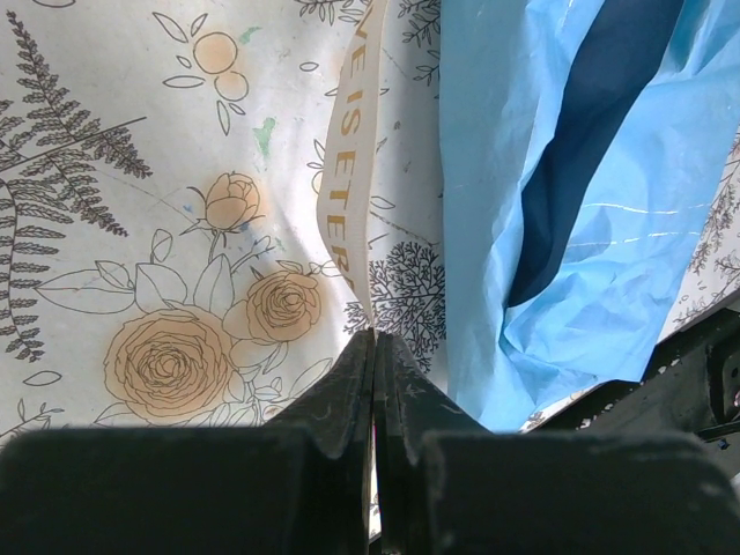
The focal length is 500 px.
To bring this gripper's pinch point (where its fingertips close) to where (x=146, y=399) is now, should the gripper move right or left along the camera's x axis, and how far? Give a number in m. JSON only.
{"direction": "left", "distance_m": 0.076}

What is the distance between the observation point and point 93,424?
0.524ft

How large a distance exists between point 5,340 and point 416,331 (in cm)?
13.5

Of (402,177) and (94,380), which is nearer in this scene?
(94,380)

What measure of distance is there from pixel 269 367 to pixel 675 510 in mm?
160

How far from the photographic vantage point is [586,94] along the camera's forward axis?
143 mm

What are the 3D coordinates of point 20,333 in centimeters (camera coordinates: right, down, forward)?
(-10.1, 1.6, 14.6)

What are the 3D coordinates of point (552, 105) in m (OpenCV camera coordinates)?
(0.048, -0.045, 0.130)

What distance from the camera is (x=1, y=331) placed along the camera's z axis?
14.4cm

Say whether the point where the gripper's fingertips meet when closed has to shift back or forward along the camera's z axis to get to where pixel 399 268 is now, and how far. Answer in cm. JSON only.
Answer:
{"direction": "forward", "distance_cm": 4.0}

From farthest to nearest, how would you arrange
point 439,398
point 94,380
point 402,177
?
point 402,177 > point 94,380 > point 439,398

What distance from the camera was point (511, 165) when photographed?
0.134 m

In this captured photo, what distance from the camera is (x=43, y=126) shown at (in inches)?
5.40

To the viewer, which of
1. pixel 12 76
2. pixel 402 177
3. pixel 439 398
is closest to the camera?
pixel 439 398

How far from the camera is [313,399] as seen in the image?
0.092 meters

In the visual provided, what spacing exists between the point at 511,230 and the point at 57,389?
0.144 m

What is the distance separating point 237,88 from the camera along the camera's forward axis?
0.153 meters

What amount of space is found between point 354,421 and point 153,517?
0.053 meters

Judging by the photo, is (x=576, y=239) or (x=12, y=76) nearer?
(x=12, y=76)

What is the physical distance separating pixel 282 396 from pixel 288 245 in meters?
0.056

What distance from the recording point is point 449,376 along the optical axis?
174mm

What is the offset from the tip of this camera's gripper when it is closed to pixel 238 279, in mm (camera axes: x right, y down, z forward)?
(-47, -20, 18)

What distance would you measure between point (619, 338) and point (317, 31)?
0.158 metres

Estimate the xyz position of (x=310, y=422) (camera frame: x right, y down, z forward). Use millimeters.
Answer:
(-10, 24, 81)

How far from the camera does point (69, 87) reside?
0.137m

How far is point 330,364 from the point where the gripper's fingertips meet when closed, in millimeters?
44

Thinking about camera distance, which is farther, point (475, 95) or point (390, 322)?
point (390, 322)
